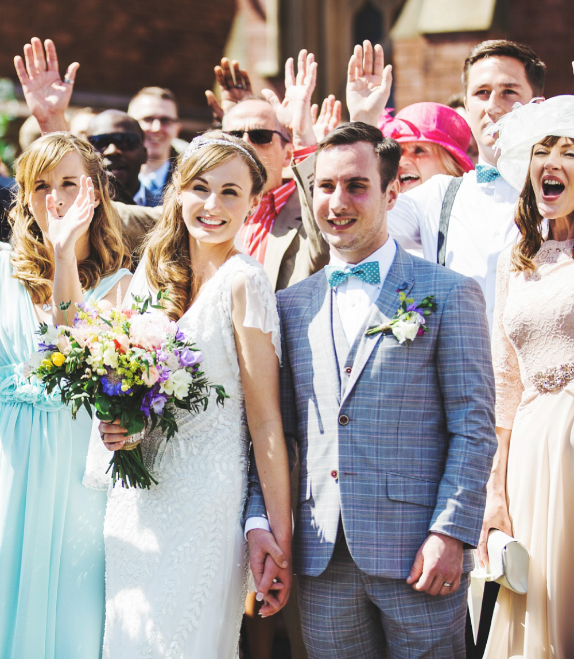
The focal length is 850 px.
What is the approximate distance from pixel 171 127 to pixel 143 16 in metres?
6.10

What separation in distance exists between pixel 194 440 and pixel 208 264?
2.46ft

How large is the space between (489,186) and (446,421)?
5.27 ft

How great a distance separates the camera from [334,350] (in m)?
3.18

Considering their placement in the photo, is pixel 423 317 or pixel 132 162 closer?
pixel 423 317

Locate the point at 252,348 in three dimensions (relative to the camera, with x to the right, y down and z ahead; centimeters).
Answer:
(-13, 7, 327)

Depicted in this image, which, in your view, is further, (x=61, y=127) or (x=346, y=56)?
(x=346, y=56)

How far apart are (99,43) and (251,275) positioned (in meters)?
9.95

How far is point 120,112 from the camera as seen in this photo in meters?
5.71

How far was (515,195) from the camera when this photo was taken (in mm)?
4238

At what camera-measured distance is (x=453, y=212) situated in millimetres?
4273

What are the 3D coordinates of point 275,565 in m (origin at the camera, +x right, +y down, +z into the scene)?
(-0.04, 0.85, 3.05)

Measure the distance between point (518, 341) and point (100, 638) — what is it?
2.16m

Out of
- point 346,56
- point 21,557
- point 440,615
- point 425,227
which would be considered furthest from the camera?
point 346,56

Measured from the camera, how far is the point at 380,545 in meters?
3.00

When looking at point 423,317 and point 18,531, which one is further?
point 18,531

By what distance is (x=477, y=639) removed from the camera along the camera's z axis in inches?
140

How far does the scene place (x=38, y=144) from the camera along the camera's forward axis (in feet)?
13.0

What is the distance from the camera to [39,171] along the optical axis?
12.8 ft

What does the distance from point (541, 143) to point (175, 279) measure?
1634 millimetres

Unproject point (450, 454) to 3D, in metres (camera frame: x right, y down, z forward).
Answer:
(0.58, 0.45, 3.03)

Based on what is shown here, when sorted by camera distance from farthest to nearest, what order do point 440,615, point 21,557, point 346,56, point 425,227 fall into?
point 346,56
point 425,227
point 21,557
point 440,615

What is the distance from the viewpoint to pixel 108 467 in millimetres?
3381
